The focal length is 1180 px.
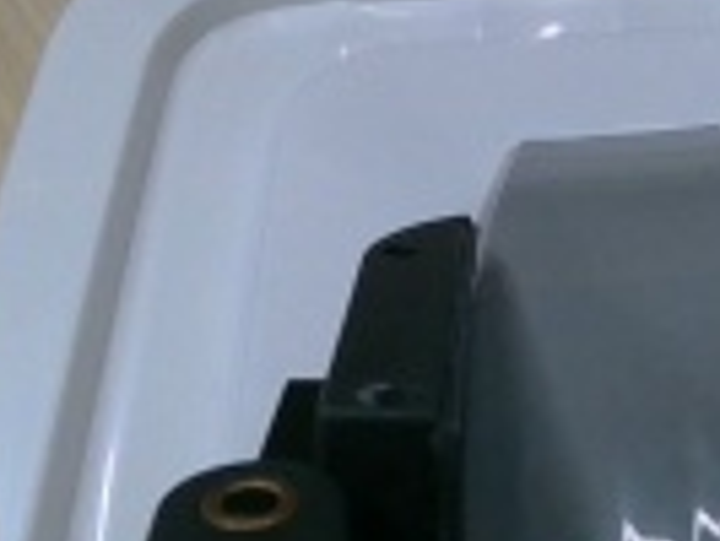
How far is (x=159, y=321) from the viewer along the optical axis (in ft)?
0.517

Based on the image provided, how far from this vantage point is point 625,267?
88 millimetres

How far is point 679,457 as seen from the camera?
76 mm

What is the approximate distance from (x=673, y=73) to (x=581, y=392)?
10.4 centimetres

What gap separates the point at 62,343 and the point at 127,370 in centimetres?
1.1

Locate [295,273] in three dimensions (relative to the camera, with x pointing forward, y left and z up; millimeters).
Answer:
(158, 8, 0)

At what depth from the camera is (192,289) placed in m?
0.159

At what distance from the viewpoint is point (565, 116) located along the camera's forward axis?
6.60 inches

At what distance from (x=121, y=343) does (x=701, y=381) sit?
0.309ft

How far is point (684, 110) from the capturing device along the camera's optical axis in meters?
0.166

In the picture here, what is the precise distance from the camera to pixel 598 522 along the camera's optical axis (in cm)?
7.4

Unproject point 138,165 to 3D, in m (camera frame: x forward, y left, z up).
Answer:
(0.168, 0.030, 0.015)

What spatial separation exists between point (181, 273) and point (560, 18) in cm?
6.9

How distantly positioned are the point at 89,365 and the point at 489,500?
84mm

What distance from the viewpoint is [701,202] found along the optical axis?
9.5 centimetres

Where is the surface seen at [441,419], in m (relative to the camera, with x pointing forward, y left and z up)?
(0.069, -0.005, -0.009)

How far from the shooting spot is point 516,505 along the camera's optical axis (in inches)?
3.02

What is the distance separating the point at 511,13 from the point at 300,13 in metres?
0.032
